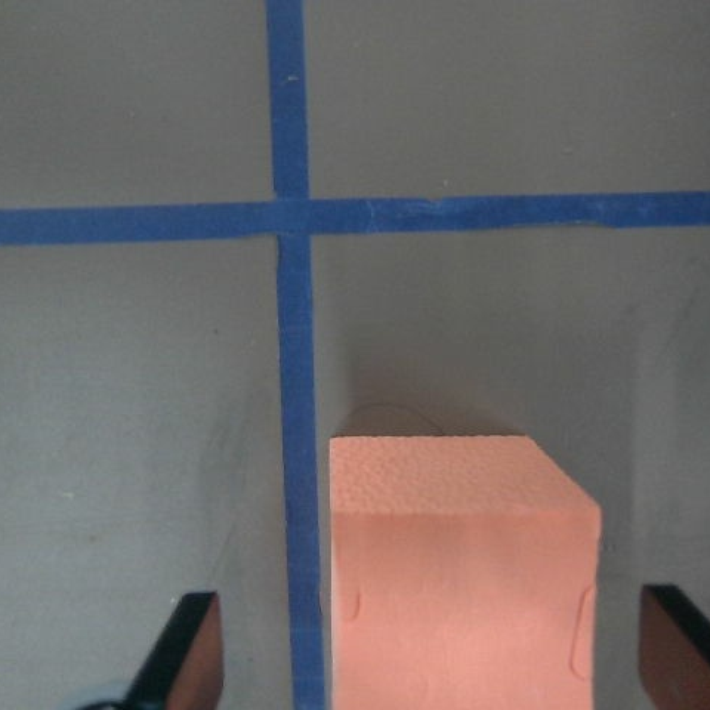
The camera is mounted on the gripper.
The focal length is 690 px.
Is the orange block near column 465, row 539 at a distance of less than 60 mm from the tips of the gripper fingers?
Yes
